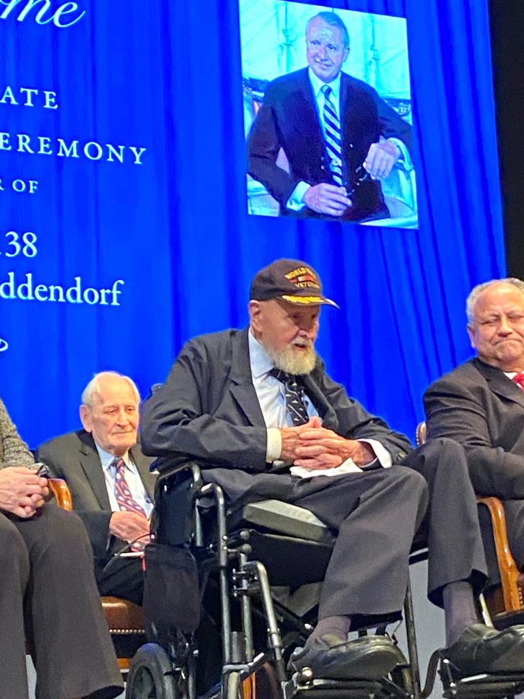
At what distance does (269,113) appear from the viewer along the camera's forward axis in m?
4.59

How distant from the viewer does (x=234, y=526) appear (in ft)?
8.33

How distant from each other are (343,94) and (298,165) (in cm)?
36

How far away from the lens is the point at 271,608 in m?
2.38

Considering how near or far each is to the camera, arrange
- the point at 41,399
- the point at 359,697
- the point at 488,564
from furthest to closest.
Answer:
the point at 41,399, the point at 488,564, the point at 359,697

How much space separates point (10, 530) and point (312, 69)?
293 centimetres

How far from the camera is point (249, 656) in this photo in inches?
95.2

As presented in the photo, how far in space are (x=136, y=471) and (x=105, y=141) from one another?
121cm

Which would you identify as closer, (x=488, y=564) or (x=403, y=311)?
(x=488, y=564)

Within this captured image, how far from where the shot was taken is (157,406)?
108 inches

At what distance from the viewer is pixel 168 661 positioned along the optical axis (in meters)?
2.60

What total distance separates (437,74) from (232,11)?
870 mm

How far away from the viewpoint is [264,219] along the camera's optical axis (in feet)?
14.9

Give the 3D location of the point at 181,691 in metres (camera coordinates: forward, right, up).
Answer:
(2.63, -0.17, -0.70)

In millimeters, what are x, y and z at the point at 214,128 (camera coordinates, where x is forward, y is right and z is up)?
(4484, -167, 767)

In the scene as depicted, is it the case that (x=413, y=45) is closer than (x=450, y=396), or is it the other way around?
(x=450, y=396)

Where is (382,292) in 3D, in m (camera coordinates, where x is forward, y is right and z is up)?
(4.72, 0.44, 0.21)

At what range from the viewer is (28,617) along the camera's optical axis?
7.42ft

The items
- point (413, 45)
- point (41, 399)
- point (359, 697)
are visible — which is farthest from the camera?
point (413, 45)

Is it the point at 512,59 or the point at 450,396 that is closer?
the point at 450,396

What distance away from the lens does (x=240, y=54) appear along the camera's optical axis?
15.1 feet

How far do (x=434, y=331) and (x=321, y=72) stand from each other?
3.40 feet

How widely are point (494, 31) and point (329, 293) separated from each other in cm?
139
